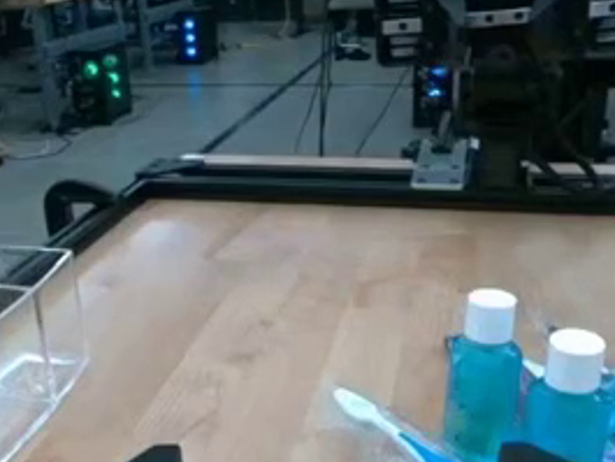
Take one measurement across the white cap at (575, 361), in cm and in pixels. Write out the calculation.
True size ≈ 2.7 cm
Edge pixels: (572, 393), (578, 331)
Apparent size = √((578 − 572)² + (393 − 331)²) = 62 px
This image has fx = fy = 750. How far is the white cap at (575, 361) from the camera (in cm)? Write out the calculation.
Distance from the camera = focal length × true size / apparent size = 750 × 2.7 / 62 = 32.7 cm
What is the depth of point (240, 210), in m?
0.765
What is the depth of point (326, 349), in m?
0.503
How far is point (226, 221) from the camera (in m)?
0.732
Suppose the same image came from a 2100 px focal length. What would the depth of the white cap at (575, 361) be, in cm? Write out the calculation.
Distance from the camera = focal length × true size / apparent size = 2100 × 2.7 / 62 = 91.5 cm
